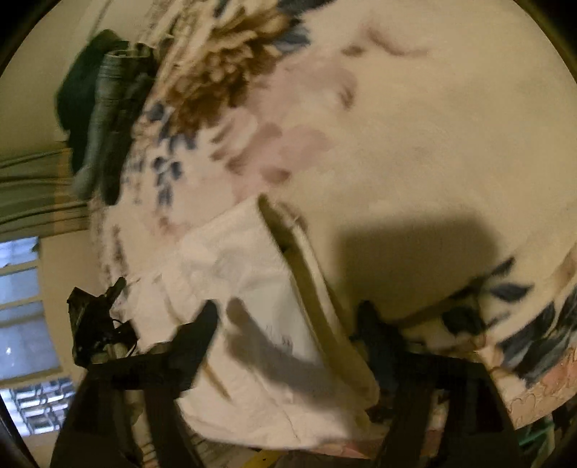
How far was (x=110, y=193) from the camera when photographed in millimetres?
321
